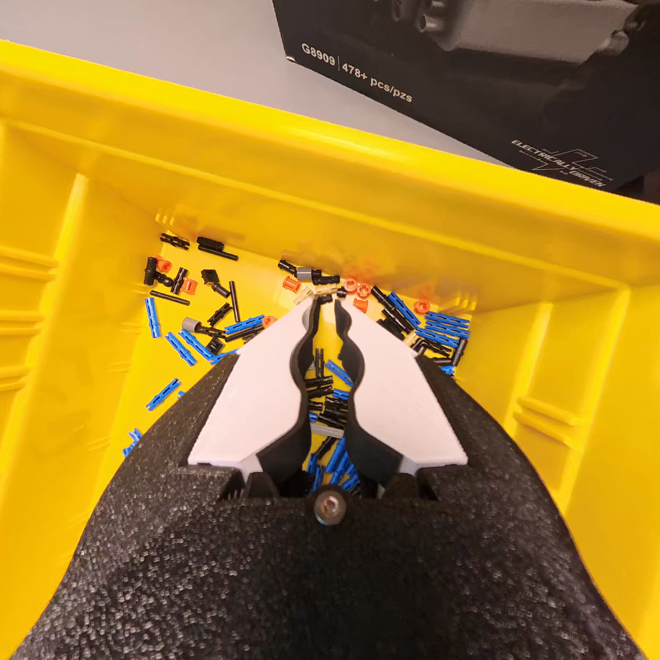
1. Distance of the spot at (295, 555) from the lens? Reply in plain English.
The spot at (295, 555) has a depth from the camera of 46 millimetres.
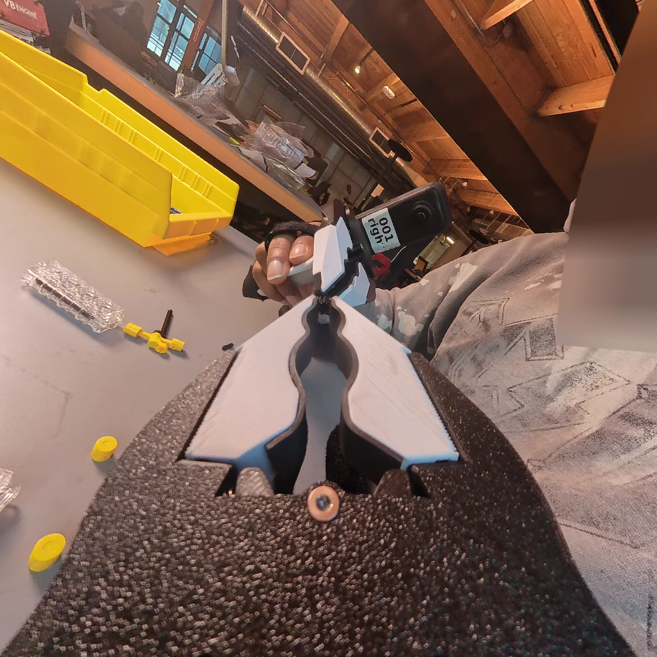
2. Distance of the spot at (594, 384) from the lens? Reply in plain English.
The spot at (594, 384) has a depth from the camera of 217 millimetres.
